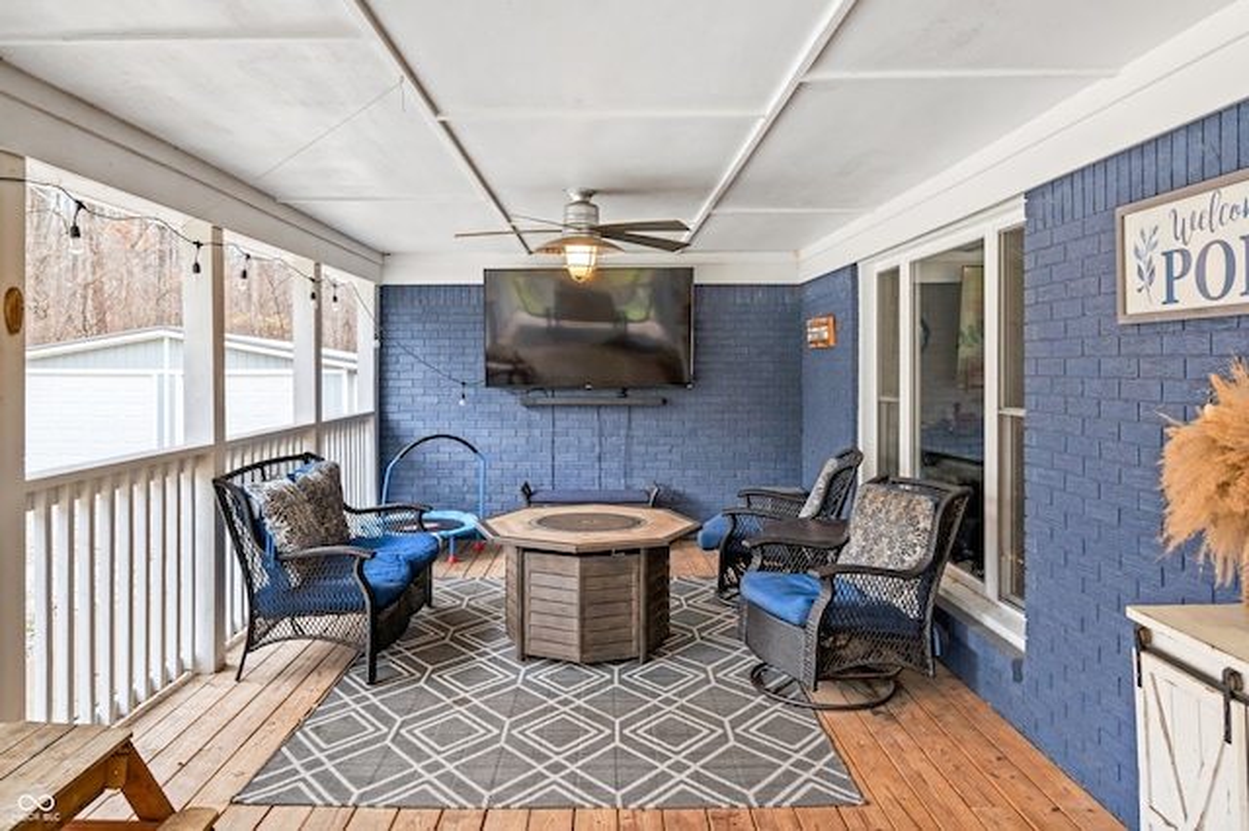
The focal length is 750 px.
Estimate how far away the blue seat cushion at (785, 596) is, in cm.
356.1
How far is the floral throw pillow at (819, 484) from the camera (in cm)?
462.1
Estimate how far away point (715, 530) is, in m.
4.98
